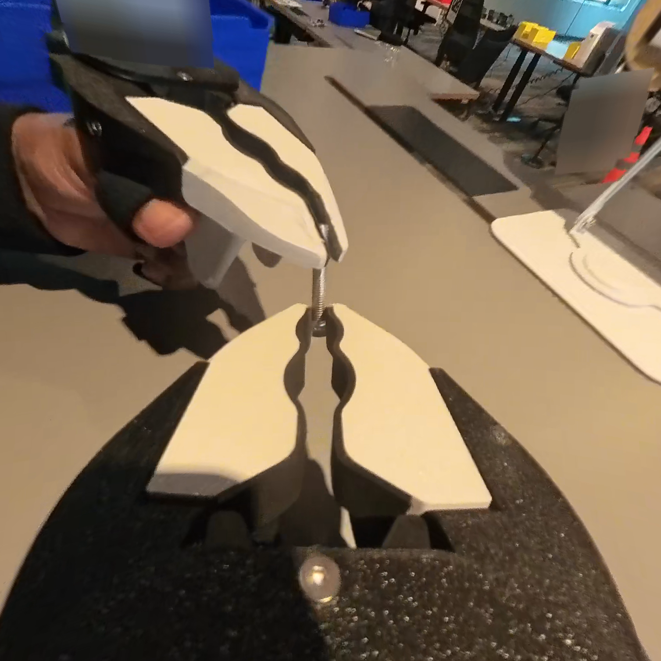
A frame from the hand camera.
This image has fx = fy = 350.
For the white base plate near column 608, row 295 and the spot at pixel column 455, row 54, whose distance to the camera is larger?
Answer: spot at pixel column 455, row 54
Between the grey table near column 421, row 273 and the bolt near column 319, row 291, which is further from where the shot was taken?
Answer: grey table
What's the range from the camera to the spot at pixel column 608, row 517, in cm? Just the number.
Answer: 21.7
Which is further off, the spot at pixel column 309, row 184 or the spot at pixel column 300, row 415?
Answer: spot at pixel column 300, row 415
checking depth order, the spot at pixel column 369, row 477 or the spot at pixel column 433, row 278 nearer the camera?
Answer: spot at pixel column 369, row 477
